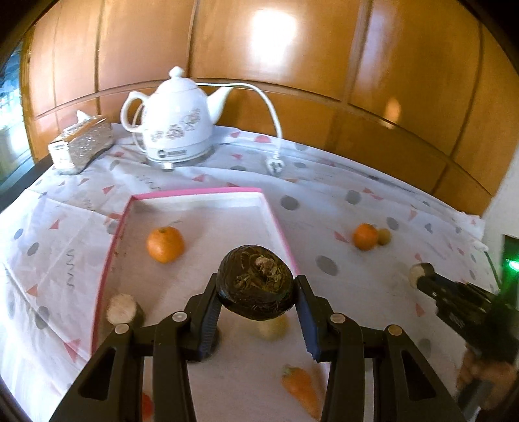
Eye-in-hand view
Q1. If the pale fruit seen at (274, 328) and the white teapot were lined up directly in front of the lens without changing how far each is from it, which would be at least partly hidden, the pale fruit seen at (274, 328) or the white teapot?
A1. The white teapot.

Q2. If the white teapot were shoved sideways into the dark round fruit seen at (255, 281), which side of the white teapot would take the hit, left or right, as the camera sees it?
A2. Right.

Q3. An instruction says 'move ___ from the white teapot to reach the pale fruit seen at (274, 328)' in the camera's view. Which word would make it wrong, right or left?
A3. Left.

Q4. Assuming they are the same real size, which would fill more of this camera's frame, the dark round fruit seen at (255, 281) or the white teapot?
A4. The dark round fruit.

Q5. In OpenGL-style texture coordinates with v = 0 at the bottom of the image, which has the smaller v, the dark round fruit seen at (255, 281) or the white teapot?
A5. The dark round fruit.

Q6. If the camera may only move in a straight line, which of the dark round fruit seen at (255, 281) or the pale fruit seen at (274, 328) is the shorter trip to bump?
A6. The dark round fruit.

